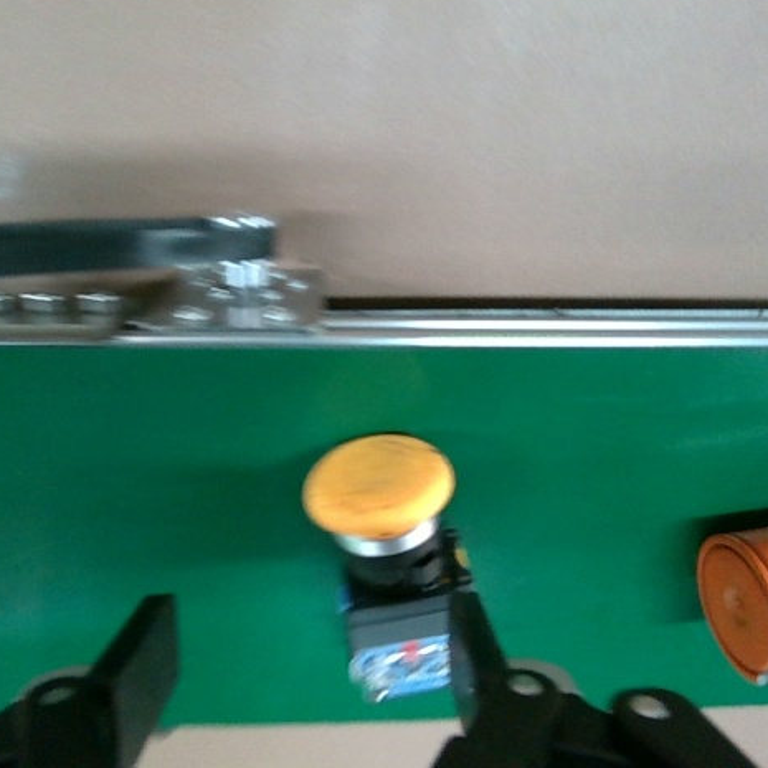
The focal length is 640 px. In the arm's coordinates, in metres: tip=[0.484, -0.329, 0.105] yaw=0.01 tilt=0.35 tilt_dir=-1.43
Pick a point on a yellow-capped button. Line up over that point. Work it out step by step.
Yellow-capped button: at (382, 488)
Spot straight below the gripper: (313, 525)
Offset right in the picture ~ 0.020 m
Offset up in the picture ~ 0.019 m
Picture right, in the arm's axes = (cos(yaw), sin(yaw)) = (cos(0.01), sin(0.01)) = (1.000, 0.010)
Picture up, in the arm's axes = (-sin(yaw), cos(yaw)) = (-0.010, 1.000)
Move = offset right * picture right + offset up * picture up = 0.020 * (1.000, 0.010) + 0.019 * (-0.010, 1.000) = (0.020, 0.019) m
Goal = tip + move = (0.484, -0.329) + (0.020, 0.019) = (0.504, -0.310) m
Distance to move = sqrt(0.020**2 + 0.019**2) = 0.028 m
Lined up before the move (within 0.02 m)? 0.028 >= 0.02, so no
